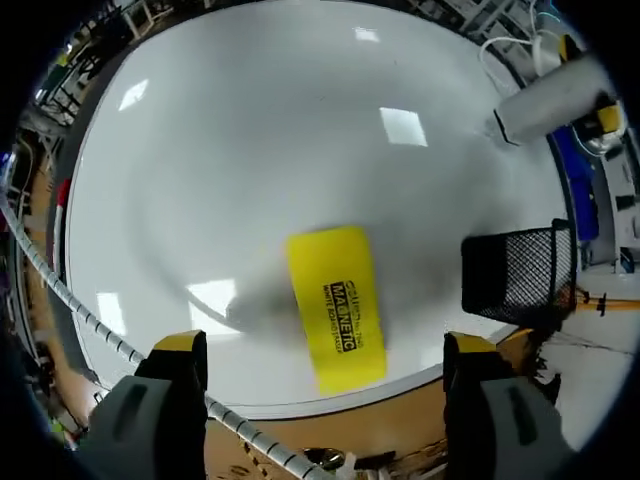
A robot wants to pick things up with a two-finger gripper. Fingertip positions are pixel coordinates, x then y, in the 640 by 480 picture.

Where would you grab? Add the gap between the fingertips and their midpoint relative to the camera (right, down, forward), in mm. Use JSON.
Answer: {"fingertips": [[286, 322], [383, 300]], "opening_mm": 71, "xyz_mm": [8, 47, 141]}

